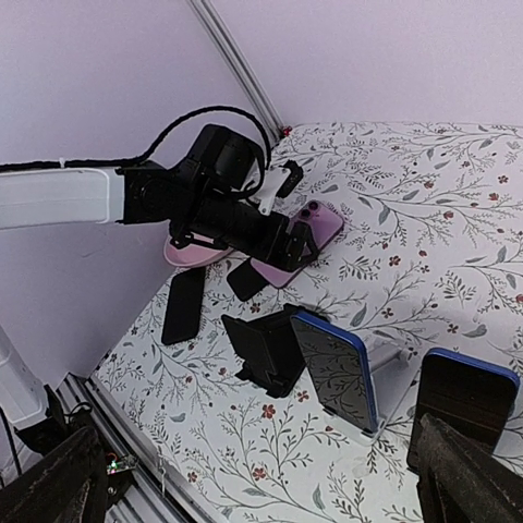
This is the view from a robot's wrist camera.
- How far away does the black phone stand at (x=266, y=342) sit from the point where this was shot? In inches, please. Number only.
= 14.7
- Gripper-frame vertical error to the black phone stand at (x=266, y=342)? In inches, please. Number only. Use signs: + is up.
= -5.8
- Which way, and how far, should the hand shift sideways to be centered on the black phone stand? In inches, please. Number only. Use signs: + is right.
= +0.4
